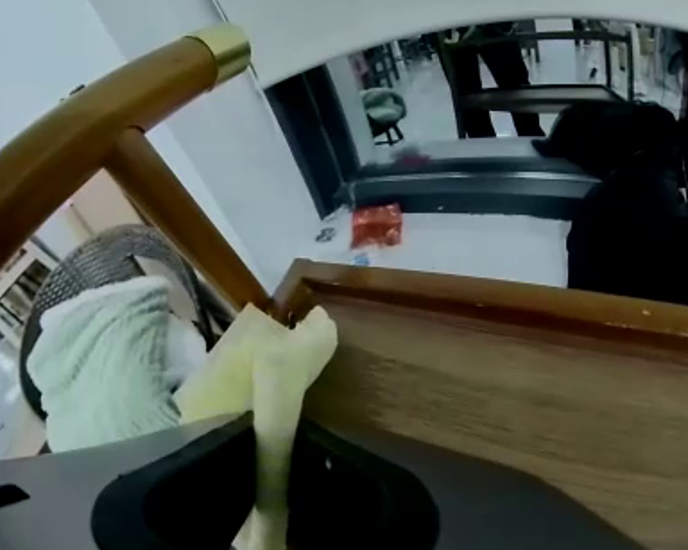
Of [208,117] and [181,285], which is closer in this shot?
[208,117]

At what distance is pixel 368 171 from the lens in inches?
30.35

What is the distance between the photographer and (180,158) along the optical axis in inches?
14.32

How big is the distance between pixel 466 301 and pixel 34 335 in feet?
2.746

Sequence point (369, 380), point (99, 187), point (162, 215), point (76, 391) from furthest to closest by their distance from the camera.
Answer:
1. point (99, 187)
2. point (76, 391)
3. point (369, 380)
4. point (162, 215)

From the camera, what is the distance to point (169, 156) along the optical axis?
14.44 inches

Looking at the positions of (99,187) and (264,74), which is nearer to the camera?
(264,74)

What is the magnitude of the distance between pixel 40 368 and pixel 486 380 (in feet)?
2.286

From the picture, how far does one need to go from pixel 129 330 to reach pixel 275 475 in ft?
1.470

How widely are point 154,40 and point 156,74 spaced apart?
1.289ft

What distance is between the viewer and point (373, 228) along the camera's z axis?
0.628 metres

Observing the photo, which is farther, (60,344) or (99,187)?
(99,187)

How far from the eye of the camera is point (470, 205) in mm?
579

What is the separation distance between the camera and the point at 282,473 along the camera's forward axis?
0.290 feet

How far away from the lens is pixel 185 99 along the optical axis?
8.8cm

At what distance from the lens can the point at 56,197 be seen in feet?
0.167

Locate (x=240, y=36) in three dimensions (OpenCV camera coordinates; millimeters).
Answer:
(-42, -118, 102)

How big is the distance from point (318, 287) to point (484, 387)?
88mm

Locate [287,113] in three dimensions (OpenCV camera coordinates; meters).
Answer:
(-0.106, -0.349, 0.530)

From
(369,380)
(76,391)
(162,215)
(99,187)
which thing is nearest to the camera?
(162,215)

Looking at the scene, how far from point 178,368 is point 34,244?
1.260 m

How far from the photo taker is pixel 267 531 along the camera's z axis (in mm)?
86

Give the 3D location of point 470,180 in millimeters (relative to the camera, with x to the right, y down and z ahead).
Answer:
(287, -208, 597)
